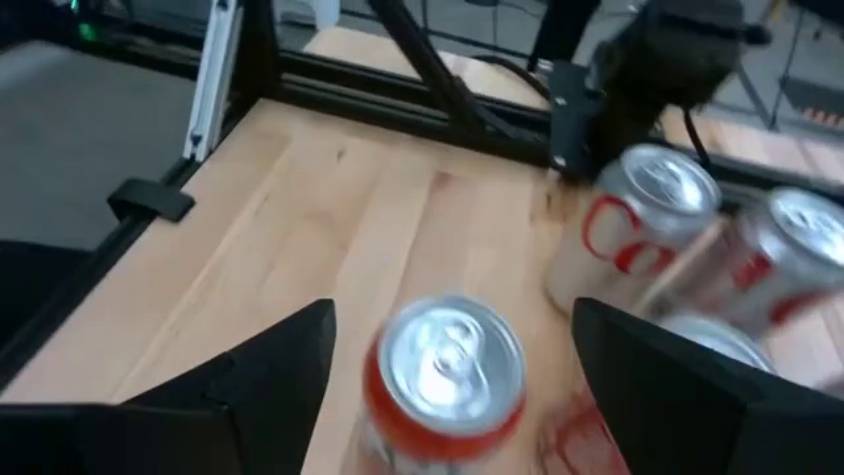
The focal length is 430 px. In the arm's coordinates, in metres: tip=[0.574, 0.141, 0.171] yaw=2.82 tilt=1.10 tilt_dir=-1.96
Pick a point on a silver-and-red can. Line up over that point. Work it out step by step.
Silver-and-red can: pixel (443, 367)
Where the gripper would land: (430, 394)
Error right in the image ~ 0.004 m
Error up in the image ~ 0.010 m
Image right, in the arm's axes = (cos(yaw), sin(yaw)) = (cos(2.82), sin(2.82)) = (-0.949, 0.316)
Image up, in the arm's axes = (-sin(yaw), cos(yaw)) = (-0.316, -0.949)
Move = error right * image right + error up * image up = 0.004 * (-0.949, 0.316) + 0.010 * (-0.316, -0.949) = (-0.007, -0.008) m
Goal = tip + move = (0.574, 0.141) + (-0.007, -0.008) = (0.567, 0.133) m
Distance to move = sqrt((-0.007)**2 + (-0.008)**2) = 0.011 m
Already lined up (within 0.02 m)? 0.011 < 0.02, so yes
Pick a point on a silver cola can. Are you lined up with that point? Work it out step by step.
Silver cola can: pixel (649, 210)
Where the gripper would land: (430, 394)
Error right in the image ~ 0.123 m
Error up in the image ~ 0.111 m
Image right, in the arm's axes = (cos(yaw), sin(yaw)) = (cos(2.82), sin(2.82)) = (-0.949, 0.316)
Image up, in the arm's axes = (-sin(yaw), cos(yaw)) = (-0.316, -0.949)
Move = error right * image right + error up * image up = 0.123 * (-0.949, 0.316) + 0.111 * (-0.316, -0.949) = (-0.152, -0.066) m
Goal = tip + move = (0.574, 0.141) + (-0.152, -0.066) = (0.422, 0.075) m
Distance to move = sqrt((-0.152)**2 + (-0.066)**2) = 0.166 m
Lined up (within 0.02 m)? 0.166 >= 0.02, so no
